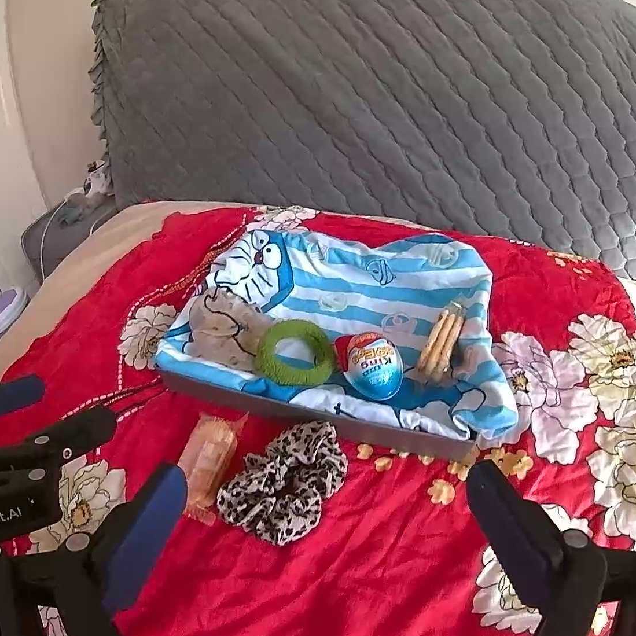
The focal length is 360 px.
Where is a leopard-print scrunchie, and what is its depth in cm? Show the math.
Pixel: (275, 499)
Opposite edges: (254, 454), (321, 506)
Size in the image = √((321 - 254)² + (506 - 454)²) = 85 px
Real size ≈ 6.3 cm
Depth = focal length · real size / size in the image = 360 · 6.3 / 85 = 26.7 cm
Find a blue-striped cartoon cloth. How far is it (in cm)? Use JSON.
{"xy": [346, 287], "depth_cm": 42.2}
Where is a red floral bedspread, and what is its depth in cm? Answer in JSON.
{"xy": [391, 608], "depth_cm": 20.3}
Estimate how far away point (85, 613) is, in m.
0.044
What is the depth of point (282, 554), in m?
0.233
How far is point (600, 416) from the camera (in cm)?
28.2
